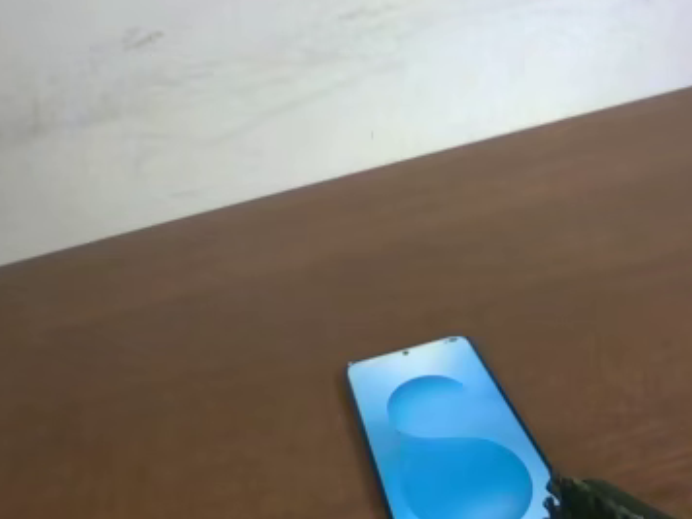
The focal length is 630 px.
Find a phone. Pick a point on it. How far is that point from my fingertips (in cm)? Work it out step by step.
Where the fingertips would meet: at (271, 506), depth ≈ 9.5 cm
Phone: at (455, 453), depth ≈ 30.6 cm
Ahead = object depth - fingertip depth = 30.6 - 9.5 = 21.1 cm
Right of the fingertips ≈ 8.7 cm
Down from the fingertips ≈ 4.9 cm
Straight-line distance = √(ahead² + right² + down²) = √(21.1² + 8.7² + 4.9²) = 23.3 cm
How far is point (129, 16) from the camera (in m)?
0.544
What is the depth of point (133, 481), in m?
0.348
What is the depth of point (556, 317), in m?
0.378
